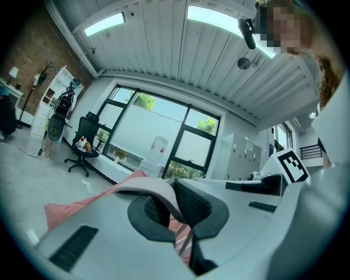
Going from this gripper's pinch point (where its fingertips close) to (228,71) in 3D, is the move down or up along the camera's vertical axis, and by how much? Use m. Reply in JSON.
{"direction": "up", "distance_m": 1.398}

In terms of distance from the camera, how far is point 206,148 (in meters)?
2.066

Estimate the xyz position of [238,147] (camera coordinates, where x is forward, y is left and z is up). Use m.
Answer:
(1.323, -1.195, -0.162)

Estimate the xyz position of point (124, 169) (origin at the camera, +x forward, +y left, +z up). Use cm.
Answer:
(171.9, 114.8, -74.3)

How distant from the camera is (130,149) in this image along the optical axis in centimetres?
200.8

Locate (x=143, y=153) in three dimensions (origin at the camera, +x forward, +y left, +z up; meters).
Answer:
(2.003, 0.751, -0.397)

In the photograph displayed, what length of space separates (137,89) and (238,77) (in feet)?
8.922

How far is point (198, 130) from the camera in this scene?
6.983 ft

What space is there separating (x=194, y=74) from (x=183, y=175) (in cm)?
243.4

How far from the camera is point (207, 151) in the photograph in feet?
6.751

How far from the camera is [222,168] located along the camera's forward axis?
1334mm

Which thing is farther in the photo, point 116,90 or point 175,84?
point 116,90

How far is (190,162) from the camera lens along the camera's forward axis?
1.981 m

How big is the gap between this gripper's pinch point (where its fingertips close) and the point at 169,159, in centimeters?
188.2

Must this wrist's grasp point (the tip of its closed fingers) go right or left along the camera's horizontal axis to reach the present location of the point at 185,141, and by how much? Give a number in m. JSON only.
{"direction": "right", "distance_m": 0.286}

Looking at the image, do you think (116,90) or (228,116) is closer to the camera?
(228,116)

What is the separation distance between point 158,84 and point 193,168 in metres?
2.421

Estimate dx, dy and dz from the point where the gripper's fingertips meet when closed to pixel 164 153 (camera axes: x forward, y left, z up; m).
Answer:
(1.905, 0.246, -0.335)

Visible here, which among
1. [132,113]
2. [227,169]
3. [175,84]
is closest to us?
[227,169]

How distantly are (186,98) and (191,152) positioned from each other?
1.444 metres

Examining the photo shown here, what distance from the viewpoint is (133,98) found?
225.9 centimetres

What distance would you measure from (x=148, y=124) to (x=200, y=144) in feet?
4.780

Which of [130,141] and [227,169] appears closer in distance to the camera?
[227,169]

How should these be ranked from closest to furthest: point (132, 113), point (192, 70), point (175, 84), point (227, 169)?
point (227, 169)
point (192, 70)
point (175, 84)
point (132, 113)

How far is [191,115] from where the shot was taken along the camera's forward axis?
2.268m

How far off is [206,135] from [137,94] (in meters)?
2.417

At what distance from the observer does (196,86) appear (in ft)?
6.458
